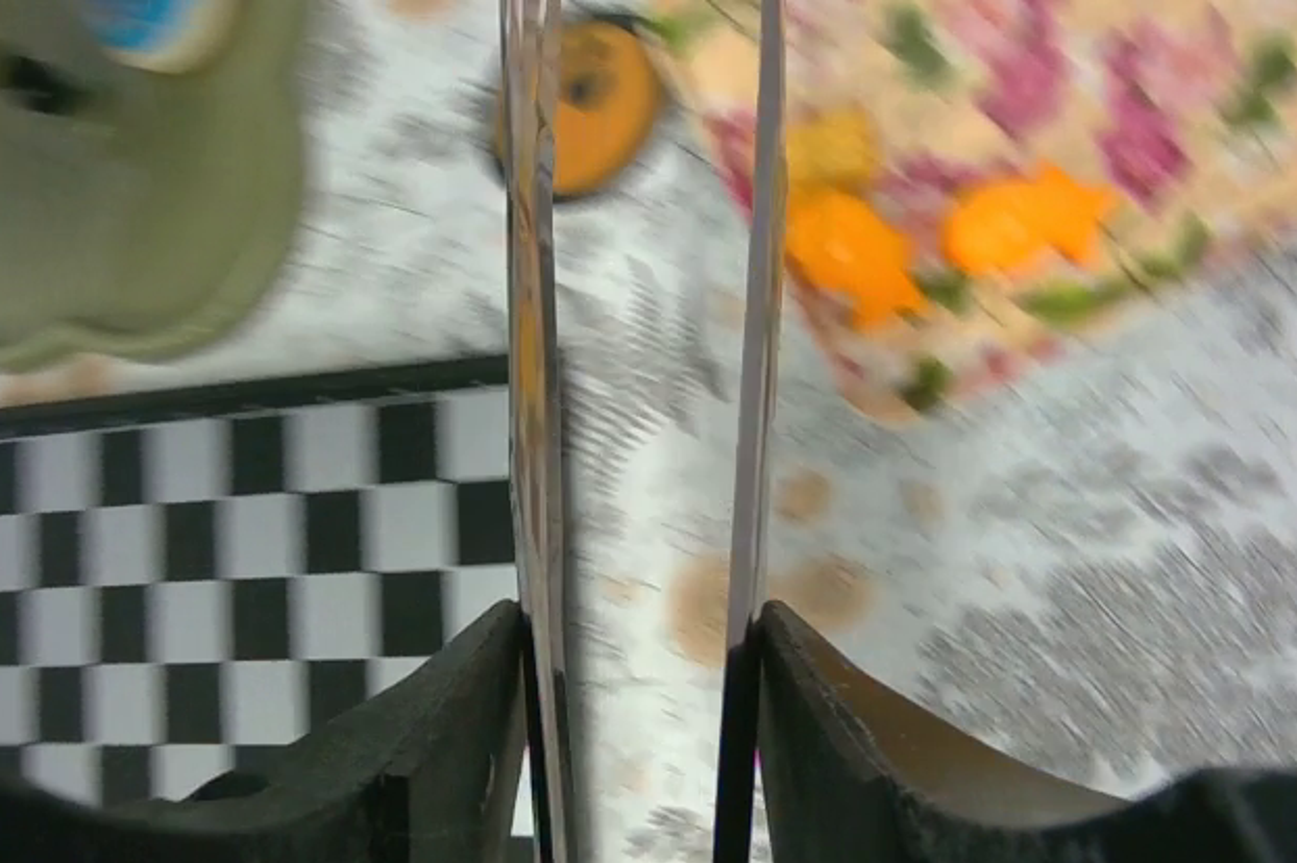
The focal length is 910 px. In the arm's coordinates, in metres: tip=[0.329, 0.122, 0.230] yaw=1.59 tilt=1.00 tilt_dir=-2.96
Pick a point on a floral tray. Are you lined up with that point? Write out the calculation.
Floral tray: pixel (1235, 109)
Spot straight below the gripper: (787, 610)
Error right in the image ≈ 0.165 m
Error up in the image ≈ 0.177 m
Image right, in the arm's axes = (cos(yaw), sin(yaw)) = (cos(1.59), sin(1.59)) = (-0.019, 1.000)
Image up, in the arm's axes = (-sin(yaw), cos(yaw)) = (-1.000, -0.019)
Move = error right × image right + error up × image up = 0.165 × (-0.019, 1.000) + 0.177 × (-1.000, -0.019) = (-0.180, 0.162) m
Target = tip + move = (0.329, 0.122) + (-0.180, 0.162) = (0.149, 0.284) m
Length of the move = √((-0.180)² + 0.162²) = 0.242 m
Lined up (within 0.02 m)? 0.242 ≥ 0.02, so no
